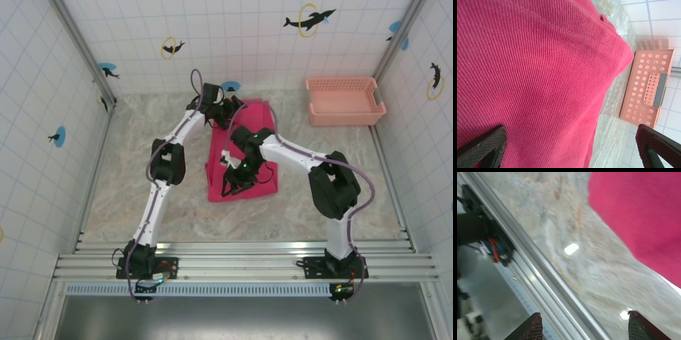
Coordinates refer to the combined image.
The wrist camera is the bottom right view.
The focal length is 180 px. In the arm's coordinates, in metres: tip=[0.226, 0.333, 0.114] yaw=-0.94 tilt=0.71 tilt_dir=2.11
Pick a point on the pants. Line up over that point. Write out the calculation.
Pants: pixel (665, 201)
Where the gripper would land: (654, 261)
Gap right in the picture: about 0.001 m
Gap up in the picture: about 0.054 m
Picture right, in the arm's axes = (cos(yaw), sin(yaw)) = (cos(-0.94), sin(-0.94)) = (0.590, -0.808)
Picture up, in the arm's axes = (-sin(yaw), cos(yaw)) = (0.808, 0.590)
Move = gap right * picture right + gap up * picture up = 0.001 * (0.590, -0.808) + 0.054 * (0.808, 0.590) = (0.044, 0.031) m
Target = tip + move = (0.226, 0.333) + (0.044, 0.031) = (0.270, 0.364) m
Distance to move = sqrt(0.044^2 + 0.031^2) = 0.054 m
Lined up already (within 0.02 m)? 0.054 >= 0.02, so no
